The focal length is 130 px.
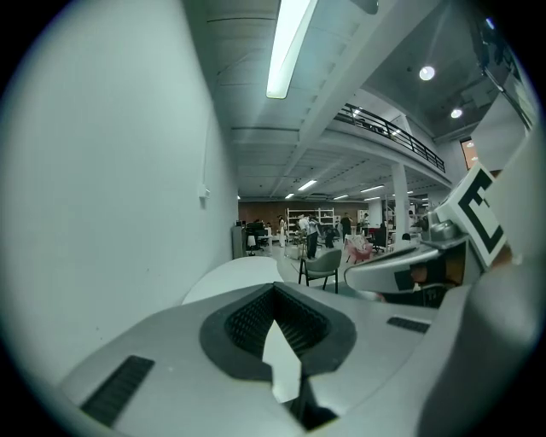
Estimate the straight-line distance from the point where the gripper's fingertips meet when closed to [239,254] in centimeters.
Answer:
189.6

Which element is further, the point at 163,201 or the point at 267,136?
the point at 267,136

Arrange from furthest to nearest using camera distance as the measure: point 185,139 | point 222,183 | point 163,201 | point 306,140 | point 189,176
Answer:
point 306,140, point 222,183, point 189,176, point 185,139, point 163,201

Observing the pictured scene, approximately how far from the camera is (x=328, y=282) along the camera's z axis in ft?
7.05

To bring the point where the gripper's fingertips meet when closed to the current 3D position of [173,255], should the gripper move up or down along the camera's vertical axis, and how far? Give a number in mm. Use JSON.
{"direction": "down", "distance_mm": 105}

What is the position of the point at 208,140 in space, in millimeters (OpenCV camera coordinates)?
(-505, -636, 872)

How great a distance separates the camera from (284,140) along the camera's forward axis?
190.3cm

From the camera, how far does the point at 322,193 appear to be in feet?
16.31

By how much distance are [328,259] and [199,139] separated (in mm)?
1620

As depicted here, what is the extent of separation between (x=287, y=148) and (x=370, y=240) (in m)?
4.46

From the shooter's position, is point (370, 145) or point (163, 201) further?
point (370, 145)

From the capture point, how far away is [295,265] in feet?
11.44

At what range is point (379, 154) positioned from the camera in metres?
2.06

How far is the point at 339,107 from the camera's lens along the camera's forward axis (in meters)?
1.07

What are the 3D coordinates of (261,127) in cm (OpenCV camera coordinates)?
(-17.0, -146.9, 178.6)

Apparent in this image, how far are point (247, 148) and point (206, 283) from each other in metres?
2.52

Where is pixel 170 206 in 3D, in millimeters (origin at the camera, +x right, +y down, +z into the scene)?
(-446, -59, 479)

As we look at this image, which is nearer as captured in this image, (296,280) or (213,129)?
(213,129)

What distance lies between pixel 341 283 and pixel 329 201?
12.220 feet

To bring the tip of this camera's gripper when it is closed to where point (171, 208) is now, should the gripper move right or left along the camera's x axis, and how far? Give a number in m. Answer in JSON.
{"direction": "left", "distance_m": 0.453}

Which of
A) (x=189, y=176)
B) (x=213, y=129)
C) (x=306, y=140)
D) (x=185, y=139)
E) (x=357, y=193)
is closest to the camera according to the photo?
(x=185, y=139)

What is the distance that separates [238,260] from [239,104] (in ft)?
6.01

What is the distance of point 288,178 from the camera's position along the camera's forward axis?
4098mm

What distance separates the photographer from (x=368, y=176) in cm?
393.6

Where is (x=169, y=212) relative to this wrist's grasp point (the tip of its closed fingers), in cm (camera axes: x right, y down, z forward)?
(-45.2, -8.5, 36.3)

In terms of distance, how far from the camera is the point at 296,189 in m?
4.60

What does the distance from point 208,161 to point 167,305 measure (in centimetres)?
98.5
